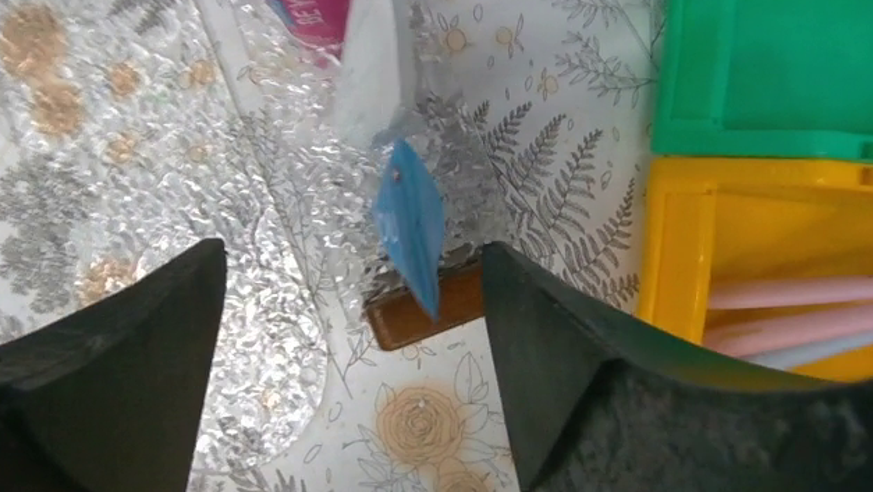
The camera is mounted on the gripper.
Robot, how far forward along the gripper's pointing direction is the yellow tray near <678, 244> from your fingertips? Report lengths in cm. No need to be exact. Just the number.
6
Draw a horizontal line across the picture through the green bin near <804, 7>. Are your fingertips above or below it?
below
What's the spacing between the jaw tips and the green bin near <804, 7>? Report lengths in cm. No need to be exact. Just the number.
28
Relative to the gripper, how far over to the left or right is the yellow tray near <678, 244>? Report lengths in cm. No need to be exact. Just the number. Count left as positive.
-14
